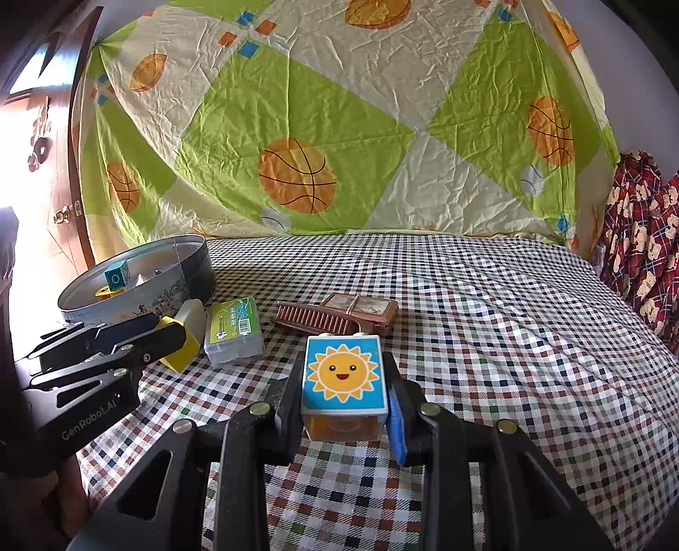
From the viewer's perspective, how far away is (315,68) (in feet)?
1.155

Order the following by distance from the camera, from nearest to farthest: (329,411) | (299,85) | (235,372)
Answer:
(329,411) → (235,372) → (299,85)

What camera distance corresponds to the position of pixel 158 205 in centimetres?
51.8

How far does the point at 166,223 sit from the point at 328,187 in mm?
431

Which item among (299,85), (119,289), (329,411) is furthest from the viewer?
(299,85)

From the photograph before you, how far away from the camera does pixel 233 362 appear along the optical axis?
8.11 inches

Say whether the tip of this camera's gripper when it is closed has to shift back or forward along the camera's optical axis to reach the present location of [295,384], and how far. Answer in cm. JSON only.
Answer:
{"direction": "back", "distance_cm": 4.0}

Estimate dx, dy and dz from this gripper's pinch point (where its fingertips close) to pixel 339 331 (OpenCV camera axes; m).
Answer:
(-0.004, -0.003, 0.090)

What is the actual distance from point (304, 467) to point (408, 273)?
0.268 m

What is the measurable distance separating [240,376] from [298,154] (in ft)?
1.356

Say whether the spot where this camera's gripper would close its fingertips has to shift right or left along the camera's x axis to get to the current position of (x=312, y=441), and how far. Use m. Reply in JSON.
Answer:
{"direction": "left", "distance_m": 0.020}

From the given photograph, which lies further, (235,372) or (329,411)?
(235,372)

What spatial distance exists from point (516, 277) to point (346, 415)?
0.350 metres

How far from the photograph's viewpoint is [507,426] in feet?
0.198

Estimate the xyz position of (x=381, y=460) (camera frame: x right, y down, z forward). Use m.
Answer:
(0.022, 0.095, 0.124)

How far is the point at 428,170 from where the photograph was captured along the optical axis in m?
0.431

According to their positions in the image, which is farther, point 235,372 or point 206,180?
point 206,180

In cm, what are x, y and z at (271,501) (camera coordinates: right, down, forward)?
(-3.8, 11.3, 10.2)

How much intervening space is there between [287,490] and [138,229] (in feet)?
2.369

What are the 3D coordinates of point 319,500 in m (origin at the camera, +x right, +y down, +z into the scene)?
(-0.012, 0.110, 0.104)

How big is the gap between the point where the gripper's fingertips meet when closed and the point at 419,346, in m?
0.109

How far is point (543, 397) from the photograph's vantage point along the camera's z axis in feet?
0.464

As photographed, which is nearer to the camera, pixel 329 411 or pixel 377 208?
pixel 329 411

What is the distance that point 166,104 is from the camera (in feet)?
1.243

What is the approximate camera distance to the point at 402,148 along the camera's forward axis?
41.8 centimetres

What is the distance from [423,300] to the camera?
28.4 cm

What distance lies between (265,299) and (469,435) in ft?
0.913
